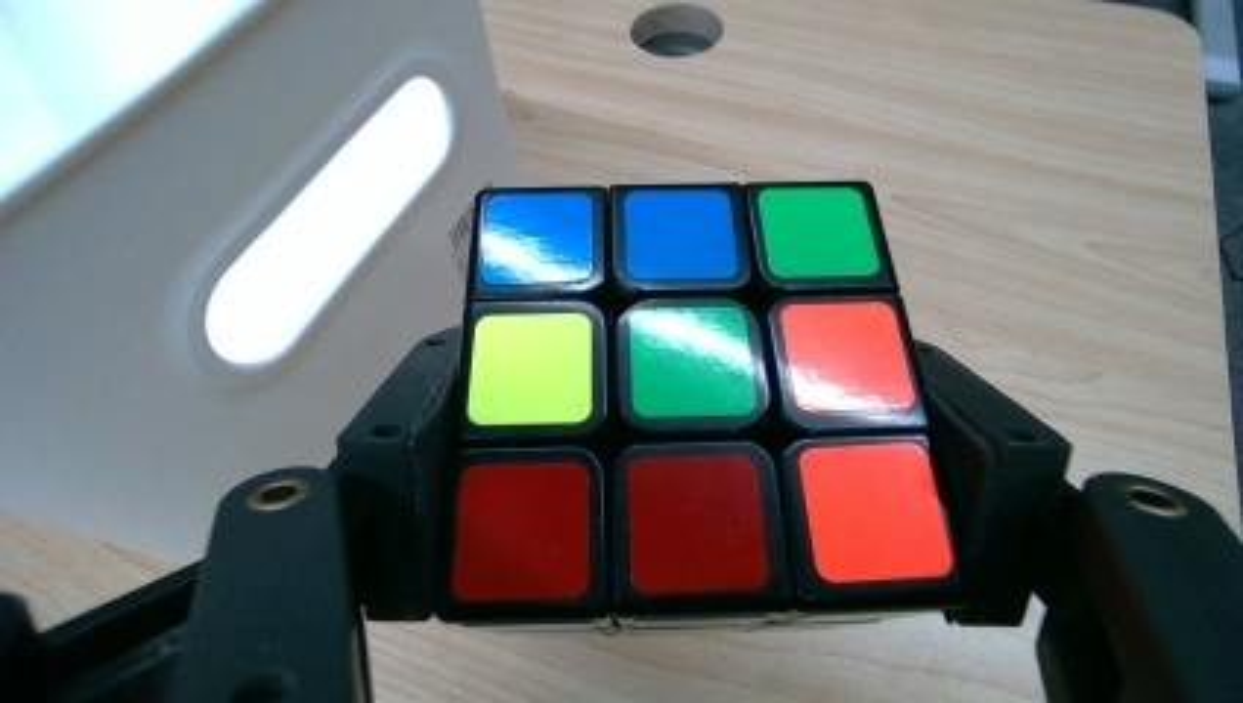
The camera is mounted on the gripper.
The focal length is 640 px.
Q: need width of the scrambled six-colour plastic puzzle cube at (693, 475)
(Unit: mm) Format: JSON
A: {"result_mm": 55}
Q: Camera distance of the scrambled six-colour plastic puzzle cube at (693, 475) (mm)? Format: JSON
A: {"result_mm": 72}
